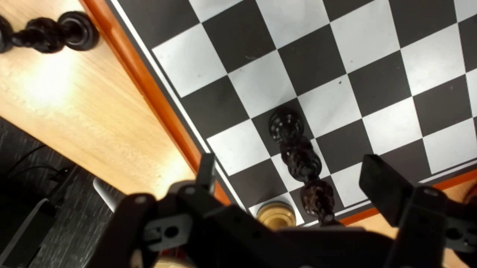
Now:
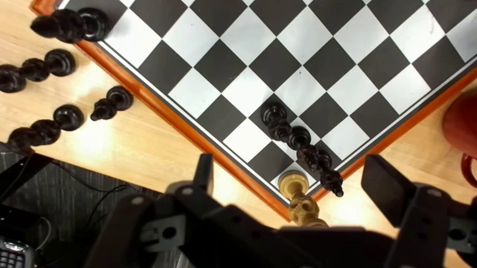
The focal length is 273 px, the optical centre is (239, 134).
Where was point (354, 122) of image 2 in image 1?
hidden
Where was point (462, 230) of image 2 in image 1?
on the gripper
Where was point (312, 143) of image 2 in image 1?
[320, 175]
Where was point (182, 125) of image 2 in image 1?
[158, 101]
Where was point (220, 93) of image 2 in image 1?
[227, 73]
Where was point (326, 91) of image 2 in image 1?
[362, 117]
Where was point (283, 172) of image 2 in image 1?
[269, 201]
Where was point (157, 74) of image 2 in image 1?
[145, 15]
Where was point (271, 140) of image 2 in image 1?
[269, 157]
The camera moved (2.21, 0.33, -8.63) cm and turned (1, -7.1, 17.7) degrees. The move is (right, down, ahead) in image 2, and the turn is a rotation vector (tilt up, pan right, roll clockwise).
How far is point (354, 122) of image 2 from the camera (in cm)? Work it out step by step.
Match in image 1: hidden, so can't triangulate
Depth by eye ≈ 30.5 cm
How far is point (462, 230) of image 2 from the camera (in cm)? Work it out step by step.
Match in image 1: it moves with the camera, so can't triangulate
Depth by eye ≈ 11.1 cm
